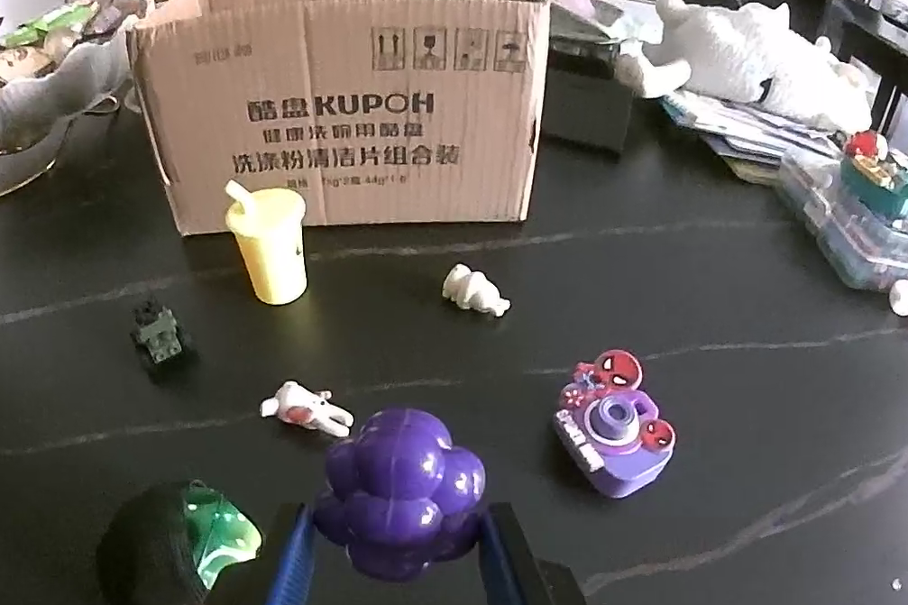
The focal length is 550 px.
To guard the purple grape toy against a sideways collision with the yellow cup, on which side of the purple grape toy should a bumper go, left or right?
left

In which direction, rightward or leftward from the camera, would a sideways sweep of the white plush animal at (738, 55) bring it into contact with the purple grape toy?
leftward

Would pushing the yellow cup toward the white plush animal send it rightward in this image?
yes

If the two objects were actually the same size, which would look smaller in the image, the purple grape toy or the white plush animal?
the white plush animal

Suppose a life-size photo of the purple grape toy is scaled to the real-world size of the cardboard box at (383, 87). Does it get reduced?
no

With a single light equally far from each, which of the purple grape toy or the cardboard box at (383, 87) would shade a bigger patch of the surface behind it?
the cardboard box

